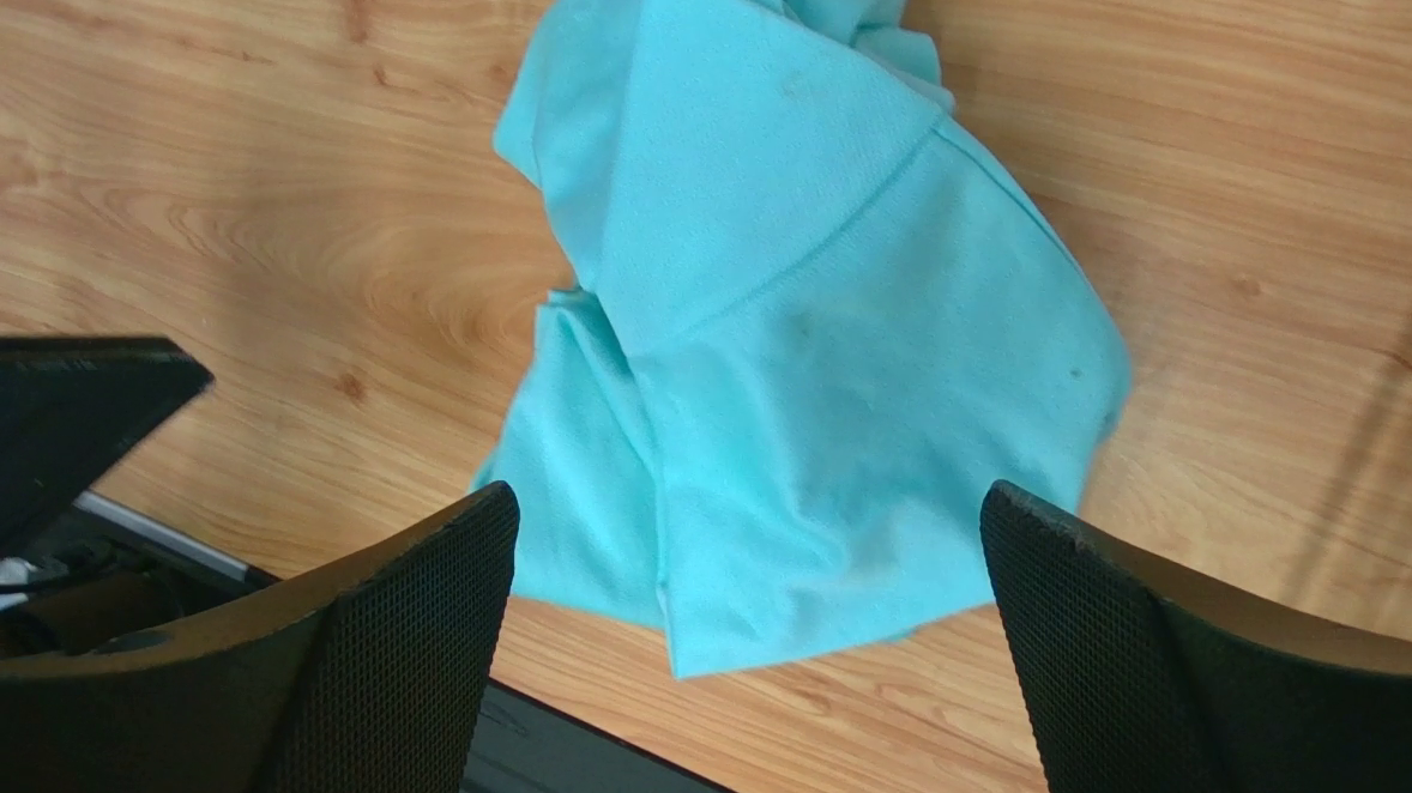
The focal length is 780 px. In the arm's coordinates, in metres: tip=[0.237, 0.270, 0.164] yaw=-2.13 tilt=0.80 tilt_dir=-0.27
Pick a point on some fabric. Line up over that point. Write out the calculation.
Fabric: pixel (828, 349)
Going straight down, the gripper lands at: (846, 423)
Gap right in the image ≈ -0.004 m
Gap up in the image ≈ 0.022 m
Image right, in the arm's axes = (cos(yaw), sin(yaw)) = (cos(-2.13), sin(-2.13)) = (-0.531, -0.848)
Image up, in the arm's axes = (-sin(yaw), cos(yaw)) = (0.848, -0.531)
Move = gap right · image right + gap up · image up = -0.004 · (-0.531, -0.848) + 0.022 · (0.848, -0.531) = (0.021, -0.008) m
Target = tip + move = (0.237, 0.270) + (0.021, -0.008) = (0.258, 0.262) m
Distance to move = √(0.021² + (-0.008)²) = 0.022 m
Already lined up (within 0.02 m)? 0.022 ≥ 0.02, so no
